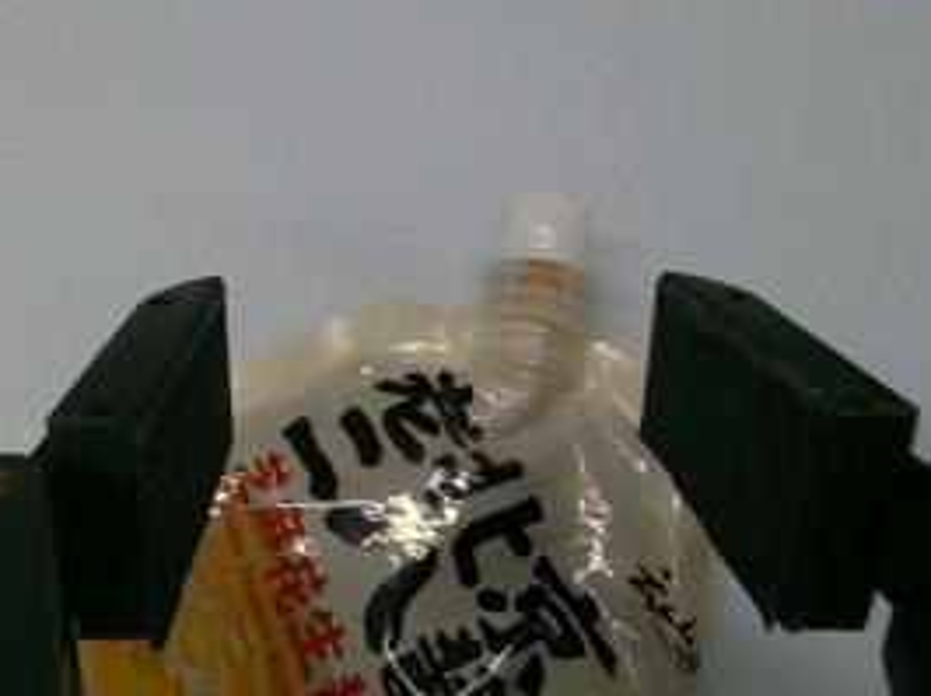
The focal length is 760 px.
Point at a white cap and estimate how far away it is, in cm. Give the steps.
Location: (547, 218)
Opposite edges: (512, 221), (588, 236)
Apparent size = √((588 − 512)² + (236 − 221)²) = 77 px
True size ≈ 1.6 cm
Distance from the camera = focal length × true size / apparent size = 760 × 1.6 / 77 = 15.8 cm
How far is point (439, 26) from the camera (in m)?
0.21
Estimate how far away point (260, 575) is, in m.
0.12
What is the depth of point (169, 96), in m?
0.21
